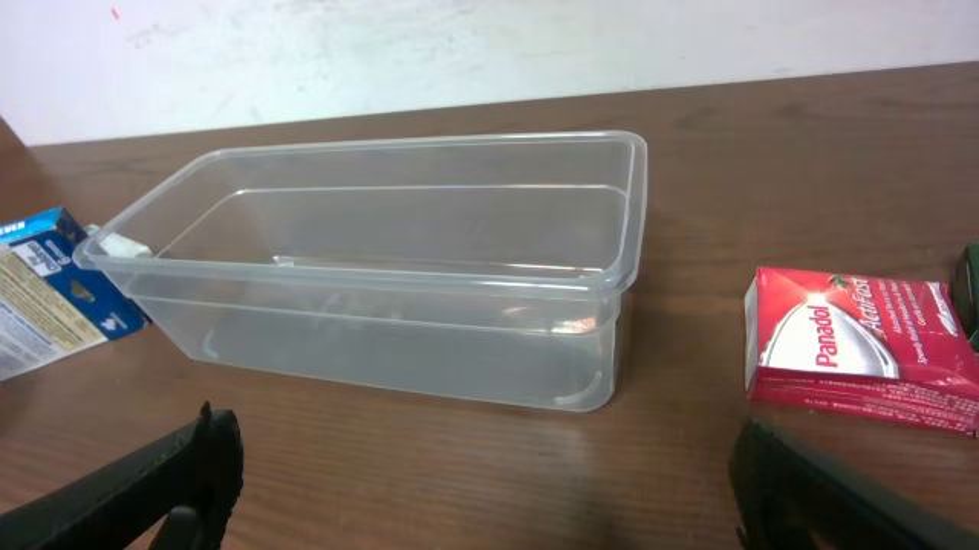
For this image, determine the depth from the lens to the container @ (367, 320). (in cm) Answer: Roughly 23.5 centimeters.
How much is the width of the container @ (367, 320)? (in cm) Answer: Roughly 14.7 centimeters.
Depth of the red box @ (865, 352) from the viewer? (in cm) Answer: Roughly 21.6 centimeters.
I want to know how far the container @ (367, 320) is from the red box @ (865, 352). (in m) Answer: Roughly 0.224 meters.
